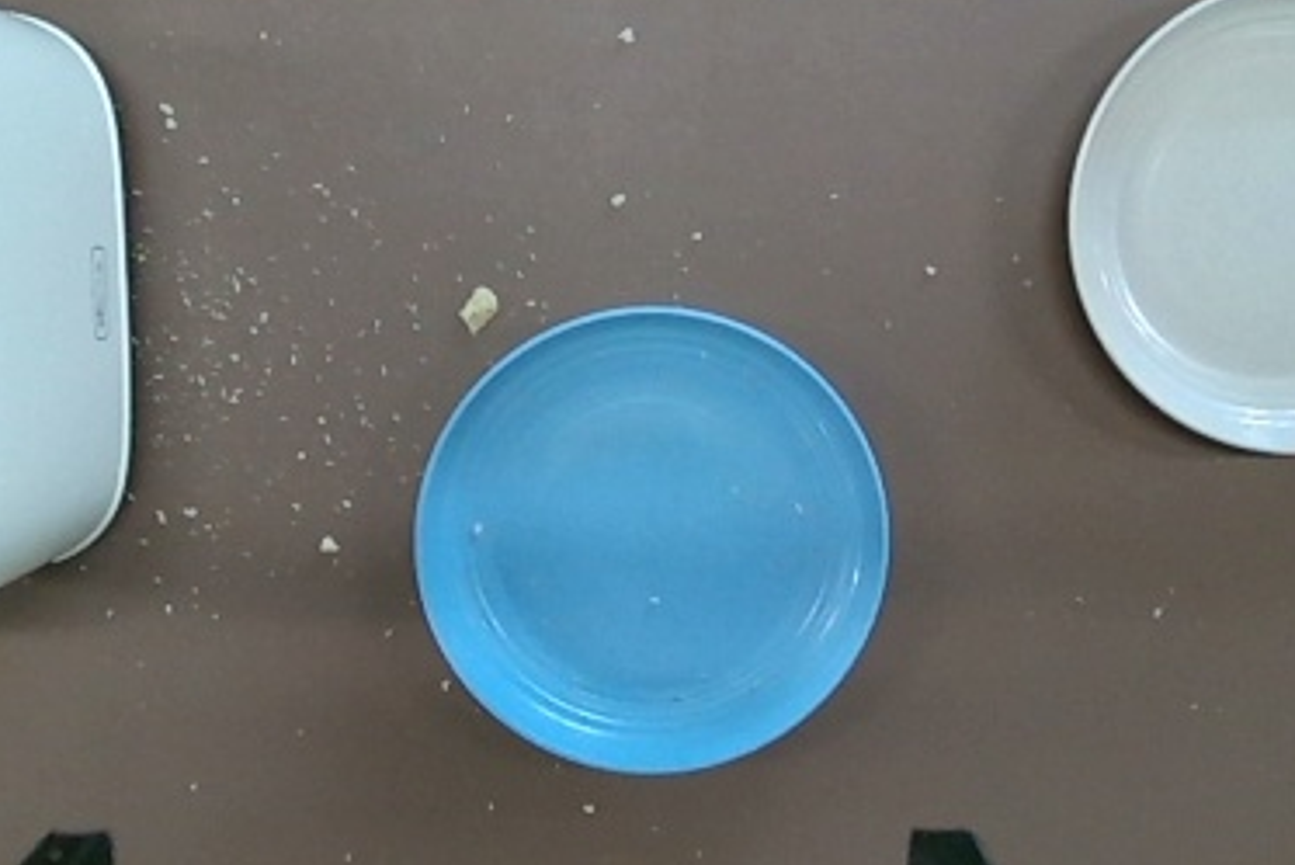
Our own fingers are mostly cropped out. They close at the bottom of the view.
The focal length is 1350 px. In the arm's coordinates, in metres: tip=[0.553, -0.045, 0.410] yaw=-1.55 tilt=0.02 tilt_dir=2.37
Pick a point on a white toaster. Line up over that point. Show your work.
White toaster: at (1, 303)
Where the gripper would land: (592, 400)
Gap right in the image ≈ -0.193 m
Gap up in the image ≈ 0.054 m
Image right, in the arm's axes = (cos(yaw), sin(yaw)) = (cos(-1.55), sin(-1.55)) = (0.021, -1.000)
Image up, in the arm's axes = (-sin(yaw), cos(yaw)) = (1.000, 0.021)
Move = gap right × image right + gap up × image up = -0.193 × (0.021, -1.000) + 0.054 × (1.000, 0.021) = (0.050, 0.194) m
Target = tip + move = (0.553, -0.045) + (0.050, 0.194) = (0.603, 0.149) m
Distance to move = √(0.050² + 0.194²) = 0.200 m
Lined up to begin with (within 0.02 m)? 0.200 ≥ 0.02, so no
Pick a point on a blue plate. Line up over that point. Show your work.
Blue plate: at (650, 536)
Where the gripper would land: (592, 400)
Gap right in the image ≈ 0.024 m
Gap up in the image ≈ -0.061 m
Image right, in the arm's axes = (cos(yaw), sin(yaw)) = (cos(-1.55), sin(-1.55)) = (0.021, -1.000)
Image up, in the arm's axes = (-sin(yaw), cos(yaw)) = (1.000, 0.021)
Move = gap right × image right + gap up × image up = 0.024 × (0.021, -1.000) + (-0.061) × (1.000, 0.021) = (-0.060, -0.025) m
Target = tip + move = (0.553, -0.045) + (-0.060, -0.025) = (0.493, -0.070) m
Distance to move = √((-0.060)² + (-0.025)²) = 0.065 m
Lined up to begin with (within 0.02 m)? 0.065 ≥ 0.02, so no
